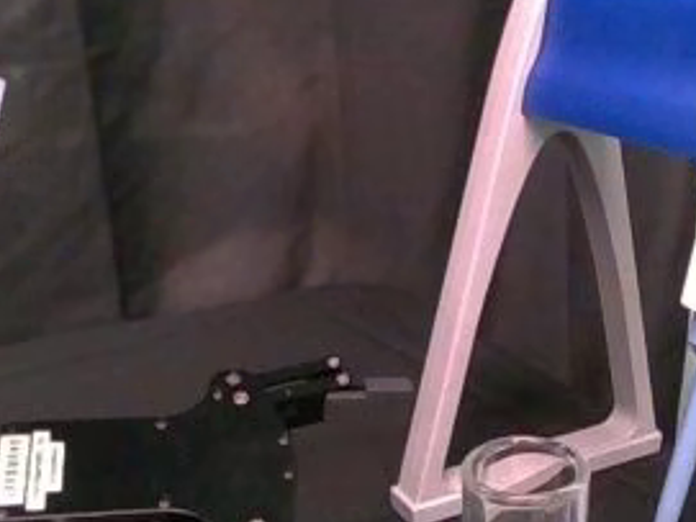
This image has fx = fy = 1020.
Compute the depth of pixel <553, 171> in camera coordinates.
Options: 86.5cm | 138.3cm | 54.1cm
86.5cm
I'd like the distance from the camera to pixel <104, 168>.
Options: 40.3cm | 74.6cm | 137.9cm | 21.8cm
74.6cm
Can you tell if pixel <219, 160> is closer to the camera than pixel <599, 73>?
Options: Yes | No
No
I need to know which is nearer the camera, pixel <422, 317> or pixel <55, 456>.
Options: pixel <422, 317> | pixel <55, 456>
pixel <55, 456>
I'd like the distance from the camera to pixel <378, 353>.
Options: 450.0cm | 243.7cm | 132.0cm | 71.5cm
71.5cm
